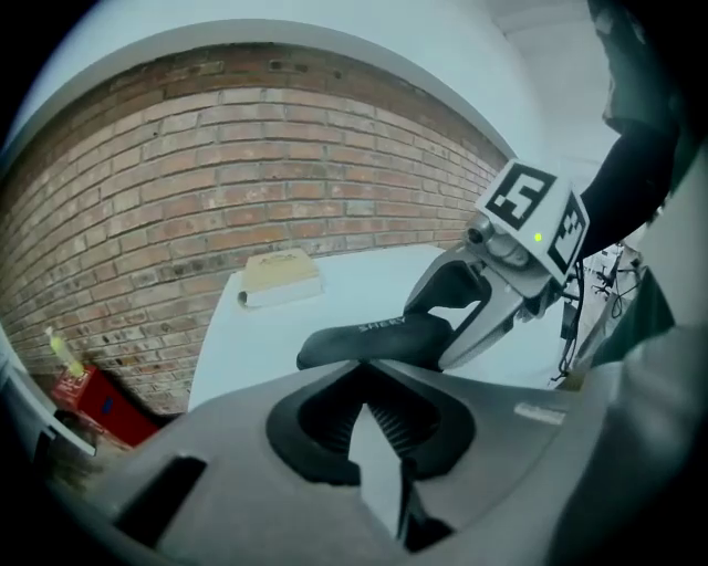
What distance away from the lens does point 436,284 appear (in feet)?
0.590

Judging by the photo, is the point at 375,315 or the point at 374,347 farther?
the point at 375,315

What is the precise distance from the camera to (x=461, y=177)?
748mm

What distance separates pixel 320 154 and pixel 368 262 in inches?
14.44

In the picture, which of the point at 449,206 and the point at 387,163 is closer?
the point at 387,163

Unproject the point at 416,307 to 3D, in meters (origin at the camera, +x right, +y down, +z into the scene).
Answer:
(0.069, 0.032, 0.193)

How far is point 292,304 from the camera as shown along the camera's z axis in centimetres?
30.1

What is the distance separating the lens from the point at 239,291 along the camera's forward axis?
256 mm

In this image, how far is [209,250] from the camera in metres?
0.377

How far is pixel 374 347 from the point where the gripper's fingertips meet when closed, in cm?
2.6

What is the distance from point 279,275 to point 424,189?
690 mm

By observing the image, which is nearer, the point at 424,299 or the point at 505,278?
the point at 505,278

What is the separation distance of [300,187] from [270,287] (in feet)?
1.082

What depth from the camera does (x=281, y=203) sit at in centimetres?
43.3

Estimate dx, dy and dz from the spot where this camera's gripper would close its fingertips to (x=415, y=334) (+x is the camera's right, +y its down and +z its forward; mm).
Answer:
(44, -4, 36)

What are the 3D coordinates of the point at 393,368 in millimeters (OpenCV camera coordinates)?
(21, 53, 94)

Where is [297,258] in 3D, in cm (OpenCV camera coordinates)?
(-15.4, -5.8, 40.2)

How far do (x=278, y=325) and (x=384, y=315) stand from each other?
17.5 cm

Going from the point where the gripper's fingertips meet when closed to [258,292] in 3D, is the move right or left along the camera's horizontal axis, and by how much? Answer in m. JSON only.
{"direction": "left", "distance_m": 0.188}

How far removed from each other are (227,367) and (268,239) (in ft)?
1.258

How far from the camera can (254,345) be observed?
0.205 meters

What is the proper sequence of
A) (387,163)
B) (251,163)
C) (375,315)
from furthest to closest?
(387,163), (251,163), (375,315)

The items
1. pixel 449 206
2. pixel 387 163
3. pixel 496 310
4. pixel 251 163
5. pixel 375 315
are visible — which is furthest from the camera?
pixel 449 206

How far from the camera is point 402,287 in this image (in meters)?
0.368

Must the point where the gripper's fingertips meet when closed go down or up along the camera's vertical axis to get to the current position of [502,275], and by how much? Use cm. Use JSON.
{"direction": "up", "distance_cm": 5.8}

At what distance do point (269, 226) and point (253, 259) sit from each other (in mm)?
112

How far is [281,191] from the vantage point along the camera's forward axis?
419mm
